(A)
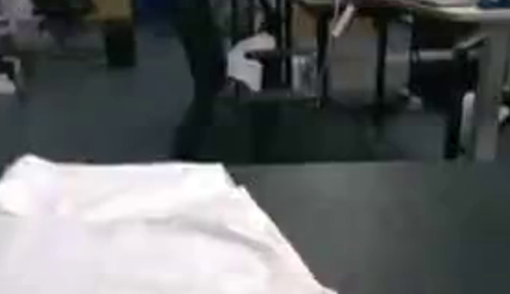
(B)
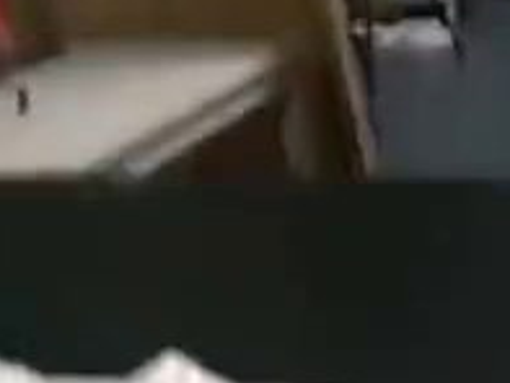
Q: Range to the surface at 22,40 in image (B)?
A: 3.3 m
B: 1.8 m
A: B
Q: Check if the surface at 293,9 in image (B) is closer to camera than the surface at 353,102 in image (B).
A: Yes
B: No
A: B
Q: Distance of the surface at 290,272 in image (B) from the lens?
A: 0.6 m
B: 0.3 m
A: A
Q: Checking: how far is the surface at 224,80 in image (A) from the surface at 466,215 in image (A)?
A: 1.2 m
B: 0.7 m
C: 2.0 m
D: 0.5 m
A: A
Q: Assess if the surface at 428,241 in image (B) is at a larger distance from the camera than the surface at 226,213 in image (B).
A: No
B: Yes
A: A
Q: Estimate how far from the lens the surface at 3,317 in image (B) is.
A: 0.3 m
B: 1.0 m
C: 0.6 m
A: C
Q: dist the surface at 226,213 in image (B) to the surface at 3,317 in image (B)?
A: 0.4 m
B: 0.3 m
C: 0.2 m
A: C
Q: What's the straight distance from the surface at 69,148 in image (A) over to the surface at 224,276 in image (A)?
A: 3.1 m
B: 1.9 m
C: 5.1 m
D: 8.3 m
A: A
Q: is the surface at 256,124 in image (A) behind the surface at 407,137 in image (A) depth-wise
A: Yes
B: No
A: B
